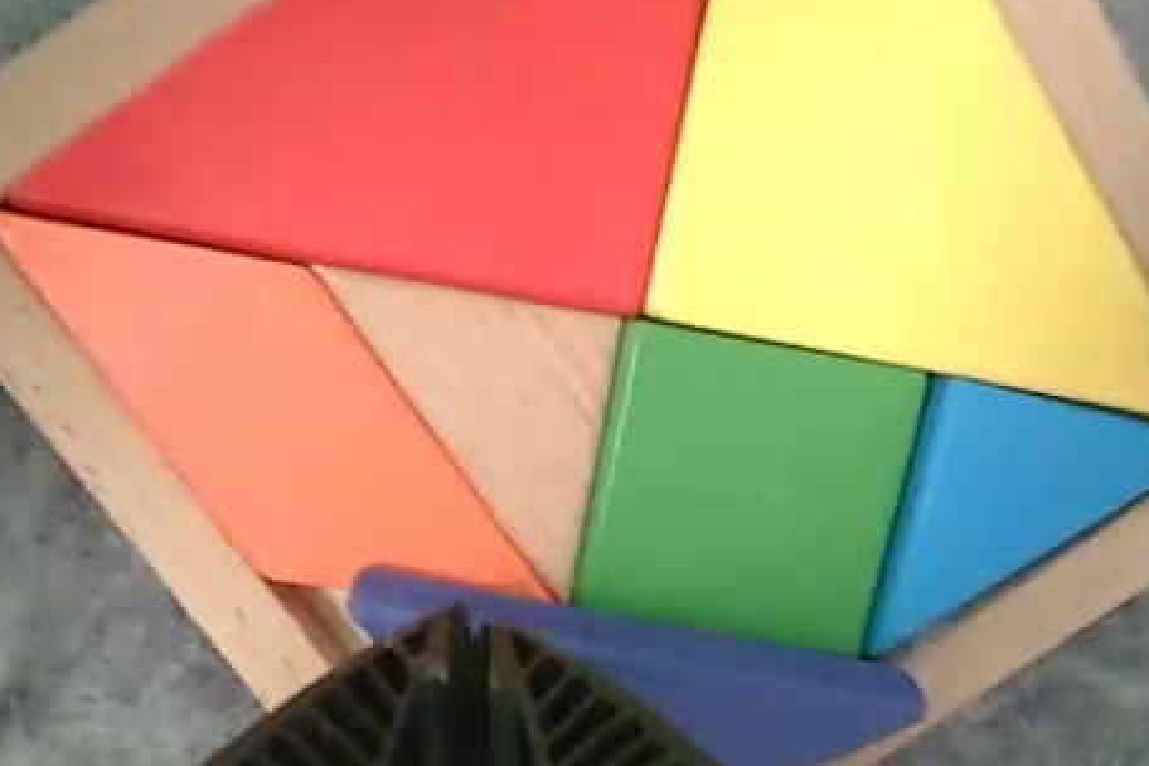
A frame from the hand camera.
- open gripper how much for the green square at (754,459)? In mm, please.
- I'd put it at 35 millimeters.
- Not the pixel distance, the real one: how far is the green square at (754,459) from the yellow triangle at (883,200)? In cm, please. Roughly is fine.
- 3 centimeters or so.
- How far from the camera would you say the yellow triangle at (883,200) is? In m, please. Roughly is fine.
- It's roughly 0.13 meters from the lens.
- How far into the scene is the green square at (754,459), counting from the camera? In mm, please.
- About 131 millimeters from the camera.
